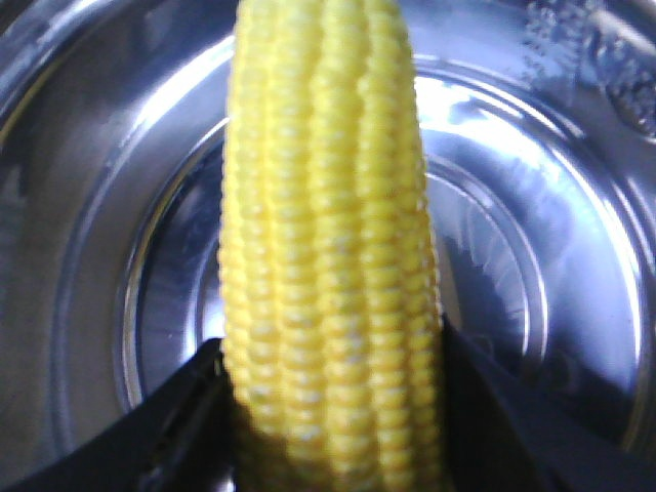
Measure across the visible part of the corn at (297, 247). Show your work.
Real size ≈ 4.1 cm
Endpoints: (219, 252), (432, 240)
Size in the image = √((432 − 219)² + (252 − 240)²) = 213 px
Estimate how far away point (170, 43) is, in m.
0.17
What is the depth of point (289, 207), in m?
0.09
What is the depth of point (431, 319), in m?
0.10
